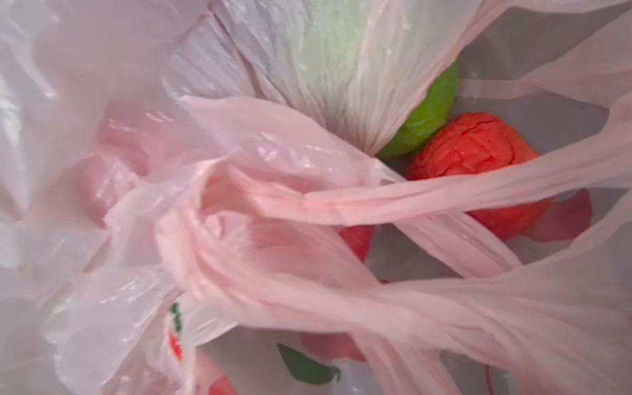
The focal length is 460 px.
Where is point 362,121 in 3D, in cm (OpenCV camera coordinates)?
(1.5, -2.2, 14.1)

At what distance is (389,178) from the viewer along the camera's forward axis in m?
0.140

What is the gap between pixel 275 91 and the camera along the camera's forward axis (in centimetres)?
14.5

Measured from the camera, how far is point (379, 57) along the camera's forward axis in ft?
0.430

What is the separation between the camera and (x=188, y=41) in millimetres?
141

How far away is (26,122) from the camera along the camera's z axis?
11.6 cm

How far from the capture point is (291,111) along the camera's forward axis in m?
0.126

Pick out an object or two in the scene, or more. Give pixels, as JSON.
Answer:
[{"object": "handles", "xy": [387, 205]}, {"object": "apple", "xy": [467, 145]}]

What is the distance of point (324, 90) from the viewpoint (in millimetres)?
140

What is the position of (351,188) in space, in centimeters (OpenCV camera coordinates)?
(1.0, -0.2, 12.4)

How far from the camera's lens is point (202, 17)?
0.139 metres
